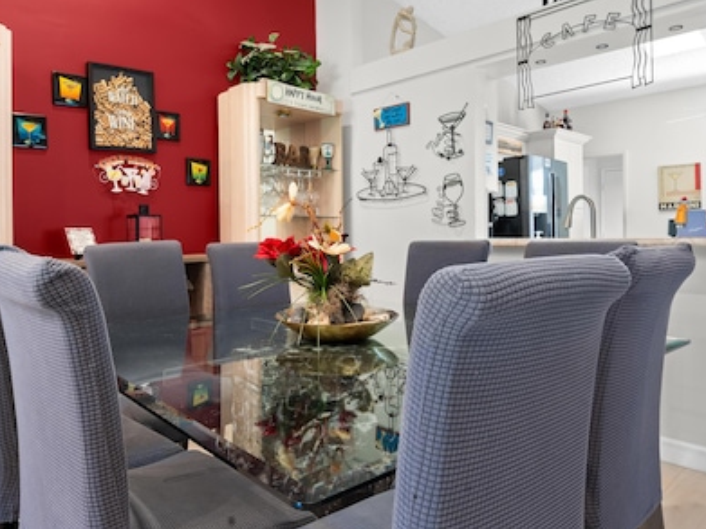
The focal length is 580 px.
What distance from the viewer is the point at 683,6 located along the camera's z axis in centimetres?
270

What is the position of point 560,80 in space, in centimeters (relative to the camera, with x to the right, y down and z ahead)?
(210, -189, 596)

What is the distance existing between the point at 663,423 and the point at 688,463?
0.62ft

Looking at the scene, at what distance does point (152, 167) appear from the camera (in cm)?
344

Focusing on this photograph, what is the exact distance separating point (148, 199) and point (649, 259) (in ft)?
9.98

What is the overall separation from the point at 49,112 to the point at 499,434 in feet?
10.5

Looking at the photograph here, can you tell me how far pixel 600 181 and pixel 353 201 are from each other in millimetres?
4205

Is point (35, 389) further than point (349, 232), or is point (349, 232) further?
point (349, 232)

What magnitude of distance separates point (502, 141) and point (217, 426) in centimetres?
533

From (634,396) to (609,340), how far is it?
0.19m

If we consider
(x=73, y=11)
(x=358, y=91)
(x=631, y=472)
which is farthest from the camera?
(x=358, y=91)

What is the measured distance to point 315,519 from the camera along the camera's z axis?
1145 mm

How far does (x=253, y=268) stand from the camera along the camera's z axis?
2.70m

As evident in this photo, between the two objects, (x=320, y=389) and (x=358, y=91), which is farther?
(x=358, y=91)

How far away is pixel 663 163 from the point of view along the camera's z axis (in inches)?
260

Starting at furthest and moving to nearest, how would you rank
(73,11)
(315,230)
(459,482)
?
(73,11)
(315,230)
(459,482)

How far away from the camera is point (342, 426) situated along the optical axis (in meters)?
1.03

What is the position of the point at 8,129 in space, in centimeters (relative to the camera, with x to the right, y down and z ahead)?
(-157, -61, 250)

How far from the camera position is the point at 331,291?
1.73m

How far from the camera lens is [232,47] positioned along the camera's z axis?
3896 mm

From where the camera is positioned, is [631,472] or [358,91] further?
[358,91]

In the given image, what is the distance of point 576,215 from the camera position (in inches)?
274

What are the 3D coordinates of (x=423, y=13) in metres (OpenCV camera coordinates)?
(0.63, -2.31, 5.26)
